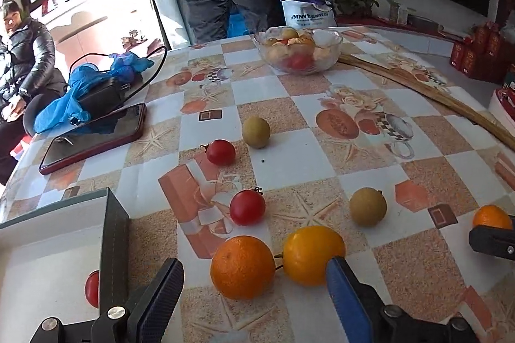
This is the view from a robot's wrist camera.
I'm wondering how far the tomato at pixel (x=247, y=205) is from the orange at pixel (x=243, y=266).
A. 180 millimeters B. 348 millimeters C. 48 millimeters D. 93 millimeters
C. 48 millimeters
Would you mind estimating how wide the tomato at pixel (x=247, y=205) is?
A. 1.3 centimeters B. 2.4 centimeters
B. 2.4 centimeters
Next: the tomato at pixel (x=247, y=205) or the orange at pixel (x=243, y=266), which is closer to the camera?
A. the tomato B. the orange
B. the orange
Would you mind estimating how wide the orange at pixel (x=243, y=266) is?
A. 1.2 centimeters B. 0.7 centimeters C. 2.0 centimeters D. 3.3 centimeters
D. 3.3 centimeters
